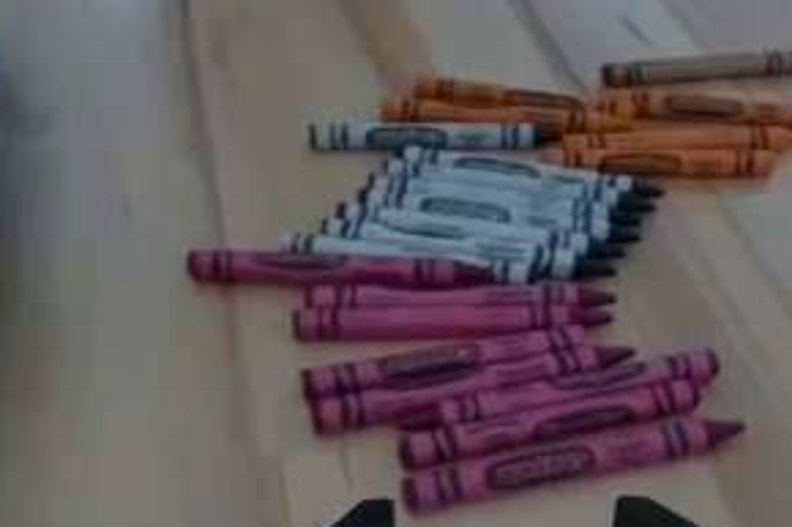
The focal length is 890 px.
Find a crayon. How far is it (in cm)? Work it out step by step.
Location: (607, 410)
Opposite edges: (398, 453), (701, 393)
Size in pixels = √((701 − 398)² + (453 − 393)²) = 309 px
True size ≈ 8.2 cm
Distance = focal length × true size ÷ size in pixels = 890 × 8.2 ÷ 309 = 23.6 cm
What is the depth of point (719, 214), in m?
0.297
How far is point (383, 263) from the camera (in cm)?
26.0
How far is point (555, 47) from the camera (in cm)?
36.7
